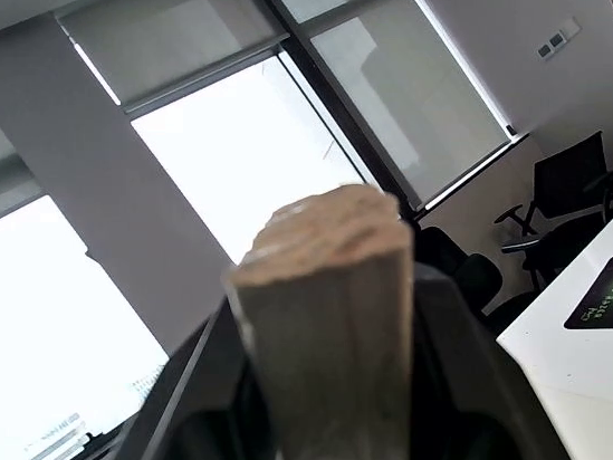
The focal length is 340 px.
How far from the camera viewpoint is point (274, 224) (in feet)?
0.23

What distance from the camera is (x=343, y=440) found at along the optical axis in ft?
0.21

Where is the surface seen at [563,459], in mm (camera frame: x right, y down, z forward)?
(38, 34, 45)

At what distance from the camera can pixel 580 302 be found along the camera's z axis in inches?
26.50

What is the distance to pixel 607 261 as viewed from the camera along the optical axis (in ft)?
2.41

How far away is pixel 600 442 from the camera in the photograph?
0.39m

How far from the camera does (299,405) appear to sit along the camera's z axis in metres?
0.06

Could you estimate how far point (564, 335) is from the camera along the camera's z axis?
24.26 inches

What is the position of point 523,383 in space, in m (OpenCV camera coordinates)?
(0.037, 0.027, 0.055)

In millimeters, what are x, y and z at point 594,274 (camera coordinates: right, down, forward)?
(662, 101, 730)

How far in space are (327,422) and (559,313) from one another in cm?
83.8

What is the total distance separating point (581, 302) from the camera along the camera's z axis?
2.200ft

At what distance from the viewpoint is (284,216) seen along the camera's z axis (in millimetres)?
72
